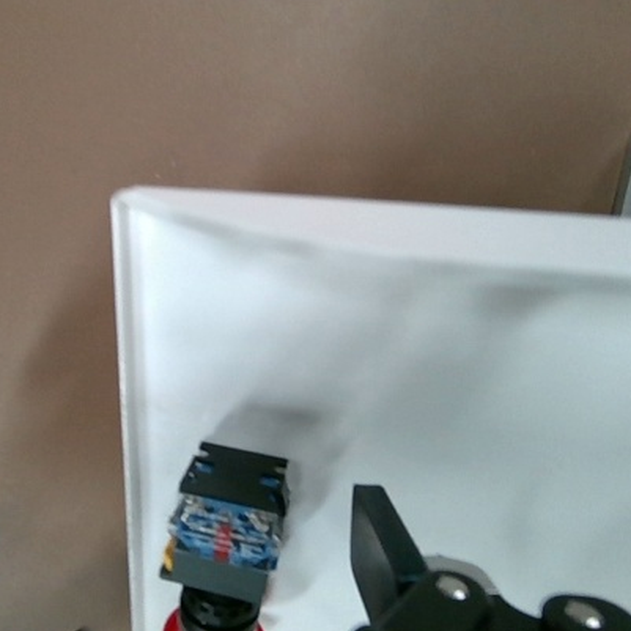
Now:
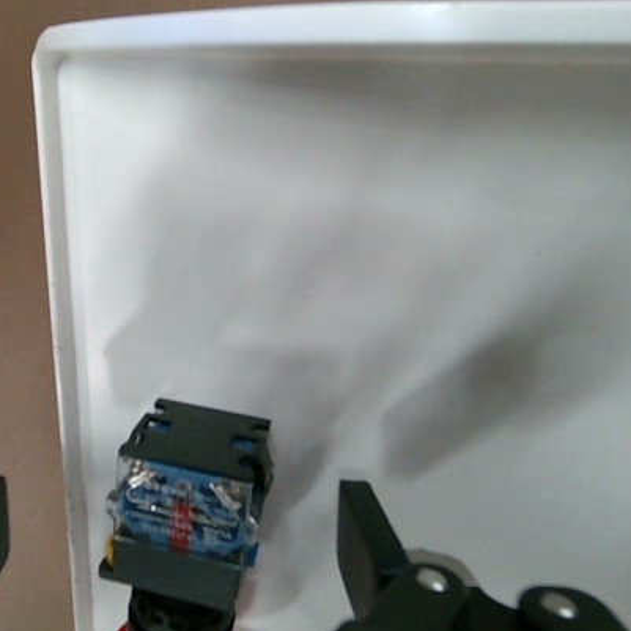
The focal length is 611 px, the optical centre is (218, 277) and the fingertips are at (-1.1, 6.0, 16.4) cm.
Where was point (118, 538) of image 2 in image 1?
[177, 551]
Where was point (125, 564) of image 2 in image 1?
[180, 569]
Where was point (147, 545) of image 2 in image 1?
[197, 555]
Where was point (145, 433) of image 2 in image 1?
[196, 473]
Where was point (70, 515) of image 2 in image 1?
[130, 528]
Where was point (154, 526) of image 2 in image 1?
[203, 542]
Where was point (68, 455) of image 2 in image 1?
[130, 485]
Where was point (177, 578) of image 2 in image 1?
[219, 579]
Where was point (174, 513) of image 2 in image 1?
[218, 533]
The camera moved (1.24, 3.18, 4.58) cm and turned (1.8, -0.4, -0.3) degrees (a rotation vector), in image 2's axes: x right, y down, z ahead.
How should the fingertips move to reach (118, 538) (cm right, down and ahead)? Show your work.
Same point in image 1: (177, 551)
Lens distortion: small
With the camera's turn undone = (177, 551) rotated by (-1.8, 0.4, 0.3) degrees = (179, 574)
Shift in x = 179 - 118 = 61 px
Pixels from centre = 179 - 218 = -39 px
Depth = (focal length * move right - pixels from centre * move ahead) / shift = (611 * 1.24 - (-39) * 4.58) / 61 = (757.64 - (-178.62)) / 61 = 936.26 / 61 = 15.3 cm
Right of the camera = (x - centre x) * depth / focal length = (118 - 218) * 15.3 / 611 = -2.5 cm
Down from the camera = (y - centre y) * depth / focal length = (538 - 277) * 15.3 / 611 = 6.5 cm
From the fingertips = (right, down, depth) - fingertips = (-2.5, 6.5, 15.3) - (-1.1, 6.0, 16.4) = (-1.4, 0.5, -1.1) cm
Between the fingers? yes
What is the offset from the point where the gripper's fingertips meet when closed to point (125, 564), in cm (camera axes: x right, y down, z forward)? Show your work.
Same point in image 1: (180, 569)
Lens distortion: small
With the camera's turn undone = (180, 569) rotated by (-1.8, 0.4, 0.3) degrees = (182, 593)
Shift in x = 182 - 125 = 57 px
Pixels from centre = 182 - 218 = -36 px
Depth = (focal length * move right - pixels from centre * move ahead) / shift = (611 * 1.24 - (-36) * 4.58) / 57 = (757.64 - (-164.88)) / 57 = 922.52 / 57 = 16.2 cm
Right of the camera = (x - centre x) * depth / focal length = (125 - 218) * 16.2 / 611 = -2.5 cm
Down from the camera = (y - centre y) * depth / focal length = (564 - 277) * 16.2 / 611 = 7.6 cm
From the fingertips = (right, down, depth) - fingertips = (-2.5, 7.6, 16.2) - (-1.1, 6.0, 16.4) = (-1.4, 1.6, -0.2) cm
Between the fingers? maybe
